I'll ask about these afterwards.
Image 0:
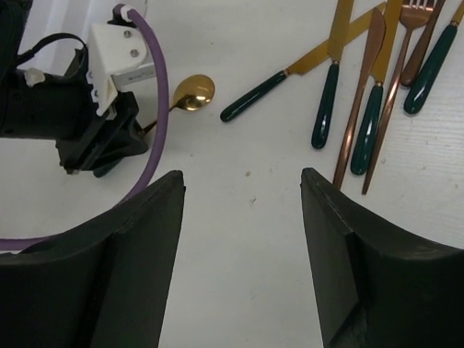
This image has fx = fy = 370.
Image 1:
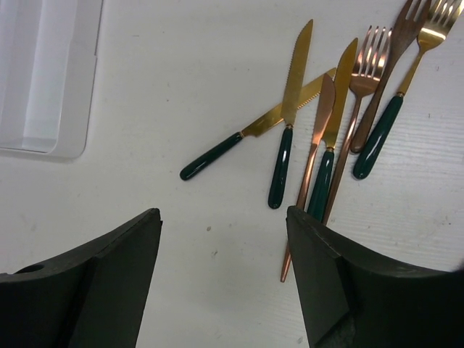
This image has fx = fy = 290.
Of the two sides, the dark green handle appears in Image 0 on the right.
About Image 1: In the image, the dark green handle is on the right.
